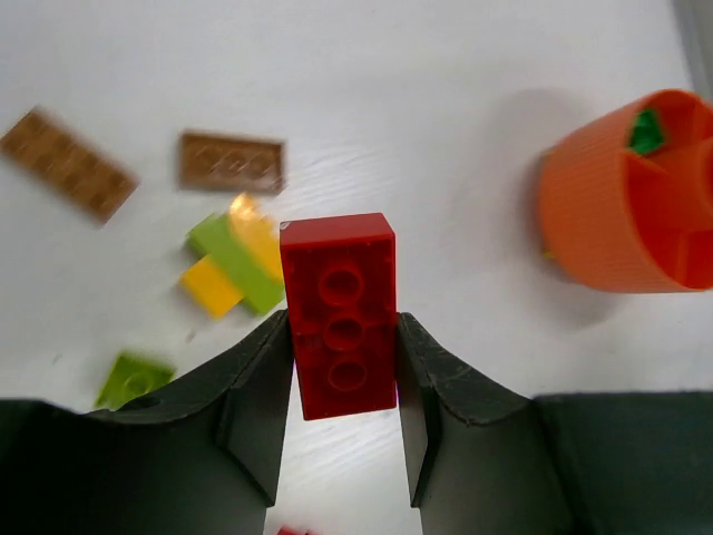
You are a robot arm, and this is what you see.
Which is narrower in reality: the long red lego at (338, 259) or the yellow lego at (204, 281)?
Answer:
the yellow lego
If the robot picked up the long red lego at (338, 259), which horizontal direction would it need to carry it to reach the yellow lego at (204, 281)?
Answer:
left
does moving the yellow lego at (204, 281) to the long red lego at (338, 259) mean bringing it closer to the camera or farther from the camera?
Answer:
closer
